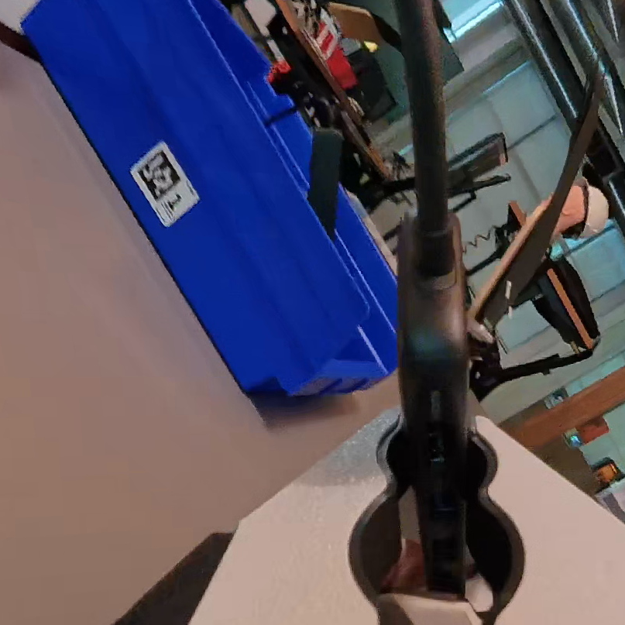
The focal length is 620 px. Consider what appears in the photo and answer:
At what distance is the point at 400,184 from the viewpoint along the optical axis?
15.445 ft

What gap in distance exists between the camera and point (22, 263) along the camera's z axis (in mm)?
322

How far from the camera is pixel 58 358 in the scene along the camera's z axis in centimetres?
29.4

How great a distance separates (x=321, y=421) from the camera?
0.520 metres

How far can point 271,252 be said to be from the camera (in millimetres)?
417
